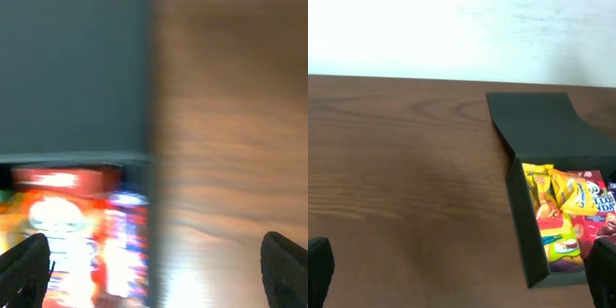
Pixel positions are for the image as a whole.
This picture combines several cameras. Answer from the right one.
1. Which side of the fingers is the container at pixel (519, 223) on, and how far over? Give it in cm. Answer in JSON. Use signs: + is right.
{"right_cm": 9.7}
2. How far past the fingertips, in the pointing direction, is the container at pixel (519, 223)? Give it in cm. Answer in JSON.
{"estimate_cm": 27.4}
